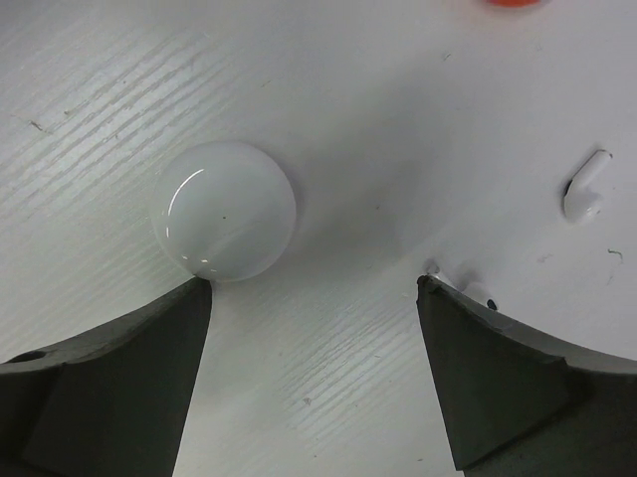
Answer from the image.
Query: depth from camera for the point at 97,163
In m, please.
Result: Estimated at 0.135 meters.
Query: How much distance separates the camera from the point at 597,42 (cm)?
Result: 15.4 centimeters from the camera.
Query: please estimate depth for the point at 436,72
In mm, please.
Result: Looks like 146 millimeters.
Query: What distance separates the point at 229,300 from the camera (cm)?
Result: The camera is 15.5 centimeters from the point at 229,300.
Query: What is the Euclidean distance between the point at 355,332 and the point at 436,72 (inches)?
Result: I get 4.3 inches.
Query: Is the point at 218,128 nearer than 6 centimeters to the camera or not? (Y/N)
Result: N
